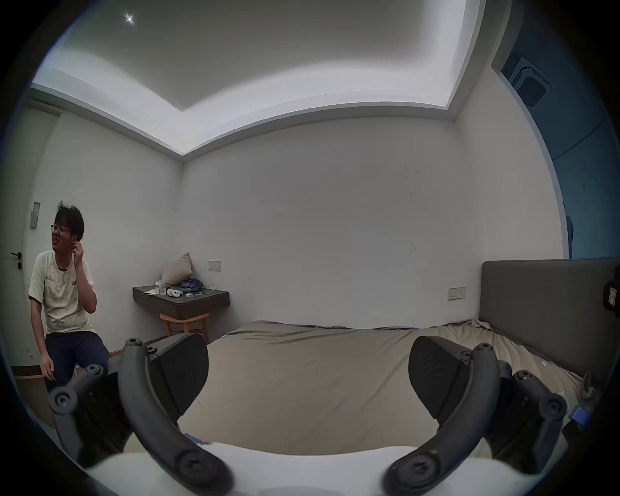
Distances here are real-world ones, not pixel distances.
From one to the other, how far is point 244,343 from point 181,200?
1945 mm

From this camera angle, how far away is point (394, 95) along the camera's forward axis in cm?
116.0

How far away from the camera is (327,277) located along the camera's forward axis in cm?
143.0

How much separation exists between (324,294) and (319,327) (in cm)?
27.5

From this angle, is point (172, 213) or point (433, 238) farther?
point (172, 213)

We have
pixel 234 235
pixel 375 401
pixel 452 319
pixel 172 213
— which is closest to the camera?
pixel 375 401

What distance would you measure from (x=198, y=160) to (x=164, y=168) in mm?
469

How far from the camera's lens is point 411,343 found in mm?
968

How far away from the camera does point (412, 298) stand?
125.1cm

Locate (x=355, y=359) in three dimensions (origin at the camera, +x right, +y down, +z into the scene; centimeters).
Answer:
(24.6, 60.9, 87.7)

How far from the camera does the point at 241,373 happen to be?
28.35 inches

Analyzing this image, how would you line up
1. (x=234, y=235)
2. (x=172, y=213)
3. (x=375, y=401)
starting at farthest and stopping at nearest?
(x=172, y=213) > (x=234, y=235) > (x=375, y=401)

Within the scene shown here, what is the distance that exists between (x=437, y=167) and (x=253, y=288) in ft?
6.41

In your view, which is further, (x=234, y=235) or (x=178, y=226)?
(x=178, y=226)

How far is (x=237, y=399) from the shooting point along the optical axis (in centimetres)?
52.7

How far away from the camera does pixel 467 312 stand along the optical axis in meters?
1.10

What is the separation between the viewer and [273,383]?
670 mm

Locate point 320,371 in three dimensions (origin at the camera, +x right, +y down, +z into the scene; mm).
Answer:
(50, 608, 777)

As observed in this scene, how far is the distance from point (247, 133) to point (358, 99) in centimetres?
116.8

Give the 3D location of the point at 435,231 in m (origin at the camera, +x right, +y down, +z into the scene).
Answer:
(0.985, -0.134, 1.229)

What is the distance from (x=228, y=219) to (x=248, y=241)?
34.1cm

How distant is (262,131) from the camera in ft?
5.37
